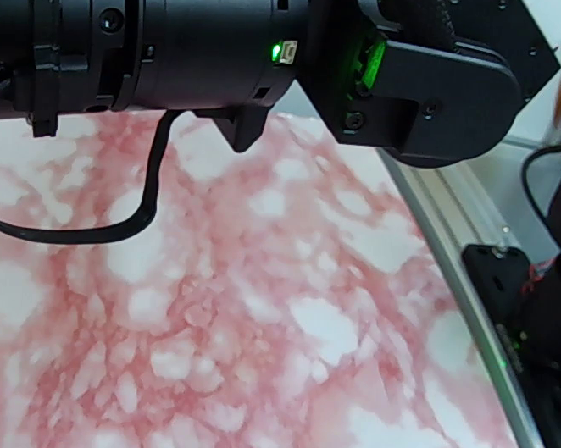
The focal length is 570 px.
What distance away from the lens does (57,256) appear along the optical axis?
32.0 cm

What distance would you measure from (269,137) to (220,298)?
0.20m

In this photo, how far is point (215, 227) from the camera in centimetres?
38.1

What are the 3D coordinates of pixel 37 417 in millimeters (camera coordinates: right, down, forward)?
(-111, 92, 240)

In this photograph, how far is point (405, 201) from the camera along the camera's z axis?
48.1 cm

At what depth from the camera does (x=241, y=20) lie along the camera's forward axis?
13.4cm

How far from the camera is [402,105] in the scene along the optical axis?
0.14 metres

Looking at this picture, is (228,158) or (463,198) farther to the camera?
(463,198)

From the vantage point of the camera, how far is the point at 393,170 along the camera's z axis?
0.52 metres

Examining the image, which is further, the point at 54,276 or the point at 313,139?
the point at 313,139

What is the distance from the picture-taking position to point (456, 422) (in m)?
0.31

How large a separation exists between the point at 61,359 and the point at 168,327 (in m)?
0.06

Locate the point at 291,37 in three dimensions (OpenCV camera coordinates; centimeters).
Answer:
(0.4, -4.8, 14.3)

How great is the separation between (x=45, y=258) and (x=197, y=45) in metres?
0.23

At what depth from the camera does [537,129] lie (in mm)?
670

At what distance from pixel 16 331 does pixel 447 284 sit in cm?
29.3

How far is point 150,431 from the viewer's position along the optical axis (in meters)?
0.26

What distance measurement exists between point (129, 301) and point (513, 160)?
1.558 feet

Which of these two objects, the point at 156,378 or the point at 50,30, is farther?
the point at 156,378

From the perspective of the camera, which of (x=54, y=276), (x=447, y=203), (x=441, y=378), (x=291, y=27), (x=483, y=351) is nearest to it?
(x=291, y=27)

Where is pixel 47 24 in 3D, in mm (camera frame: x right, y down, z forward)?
(-49, -44, 111)

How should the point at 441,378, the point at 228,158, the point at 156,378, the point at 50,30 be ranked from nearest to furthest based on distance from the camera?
the point at 50,30, the point at 156,378, the point at 441,378, the point at 228,158
